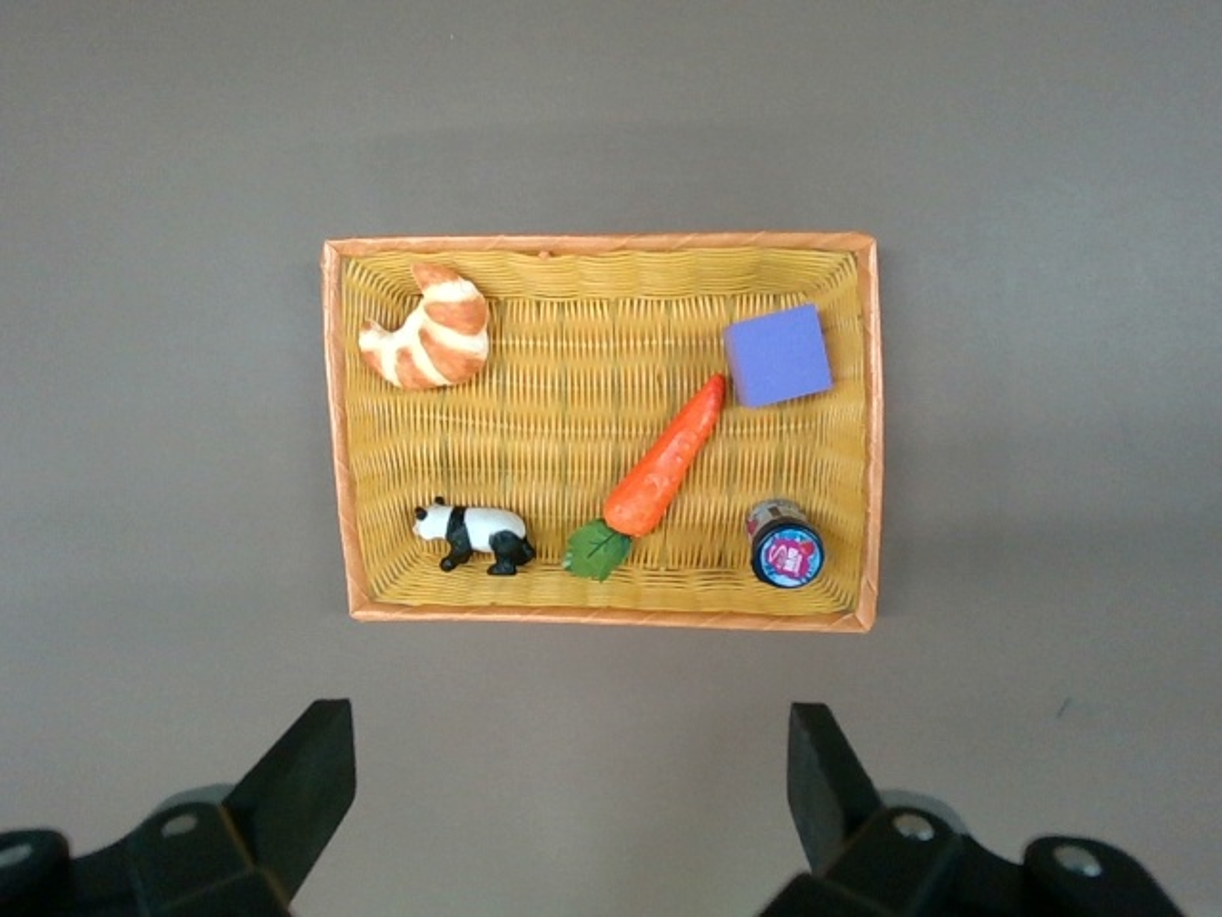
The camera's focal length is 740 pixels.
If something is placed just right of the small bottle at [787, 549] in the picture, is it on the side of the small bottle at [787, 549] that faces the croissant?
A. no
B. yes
A.
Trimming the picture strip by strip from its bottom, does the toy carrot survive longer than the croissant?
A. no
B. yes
A.
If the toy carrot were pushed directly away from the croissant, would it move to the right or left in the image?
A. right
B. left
A.
